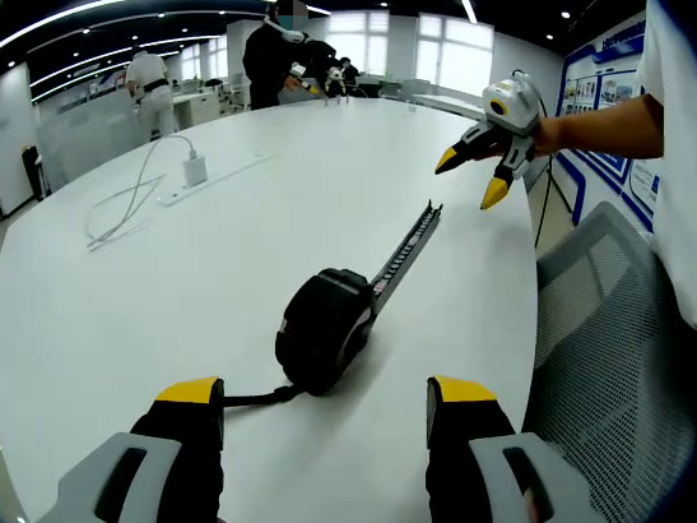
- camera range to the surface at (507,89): 251mm
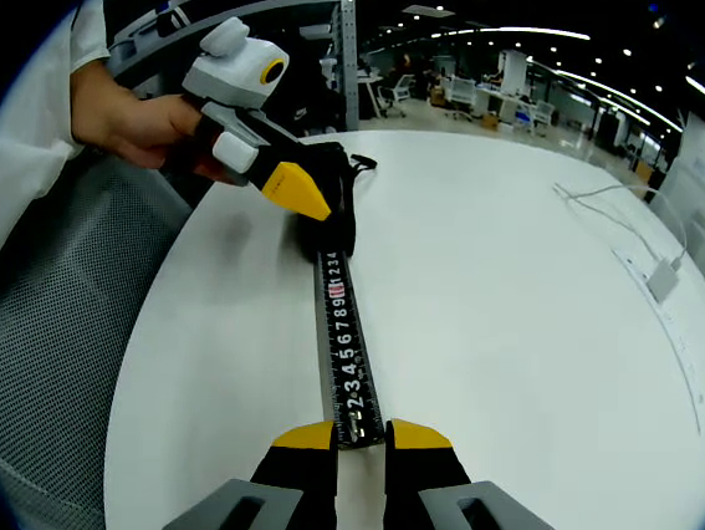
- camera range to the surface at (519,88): 3250mm
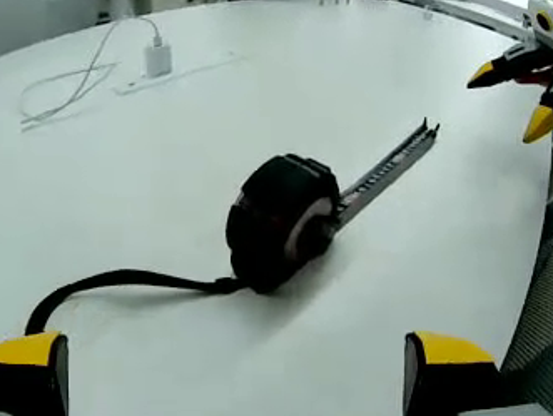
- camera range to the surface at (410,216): 324mm
